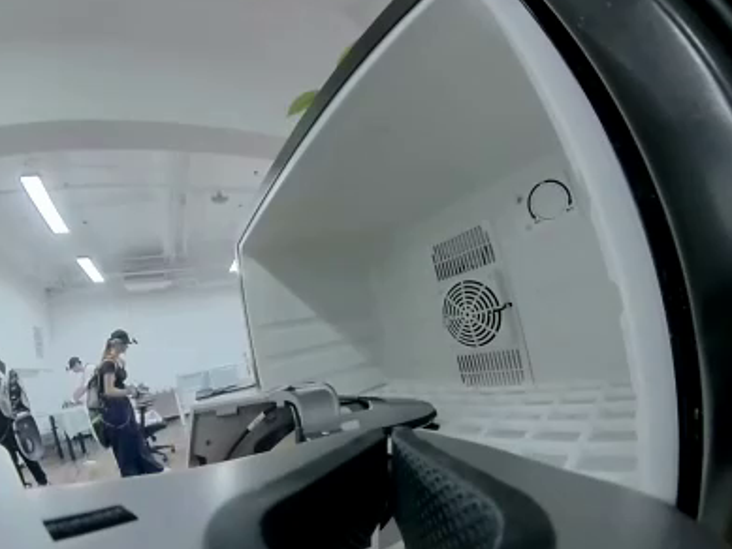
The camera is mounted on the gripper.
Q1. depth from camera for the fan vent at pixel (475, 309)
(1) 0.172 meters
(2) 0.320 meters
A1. 2

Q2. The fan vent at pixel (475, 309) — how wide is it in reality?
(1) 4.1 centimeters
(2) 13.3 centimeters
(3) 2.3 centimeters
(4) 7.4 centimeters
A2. 4

